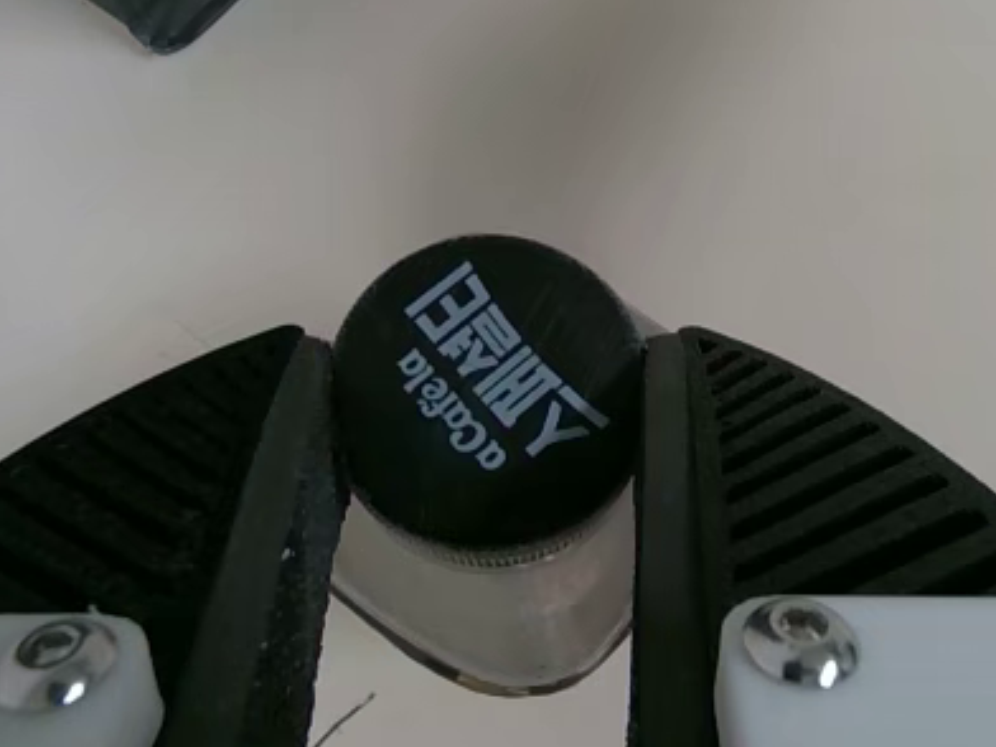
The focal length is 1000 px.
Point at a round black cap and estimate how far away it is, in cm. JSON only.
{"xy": [489, 362], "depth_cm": 12.1}
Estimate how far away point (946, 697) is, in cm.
6.4
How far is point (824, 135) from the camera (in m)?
0.33
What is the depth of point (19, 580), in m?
0.08
